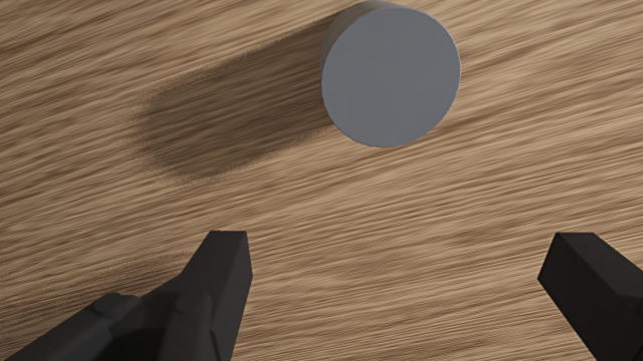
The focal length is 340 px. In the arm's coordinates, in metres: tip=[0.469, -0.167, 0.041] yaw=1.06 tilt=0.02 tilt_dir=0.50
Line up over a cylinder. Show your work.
Cylinder: pixel (388, 73)
Where the gripper would land: (364, 139)
Gap right in the image: about 0.000 m
Gap up in the image: about 0.040 m
Image right, in the arm's axes = (cos(yaw), sin(yaw)) = (cos(1.06), sin(1.06)) = (0.489, 0.872)
Image up, in the arm's axes = (-sin(yaw), cos(yaw)) = (-0.872, 0.489)
Move = gap right * image right + gap up * image up = 0.000 * (0.489, 0.872) + 0.040 * (-0.872, 0.489) = (-0.035, 0.020) m
Goal = tip + move = (0.469, -0.167) + (-0.035, 0.020) = (0.434, -0.147) m
Distance to move = sqrt((-0.035)^2 + 0.020^2) = 0.040 m
Lined up to begin with (within 0.02 m)? 0.040 >= 0.02, so no
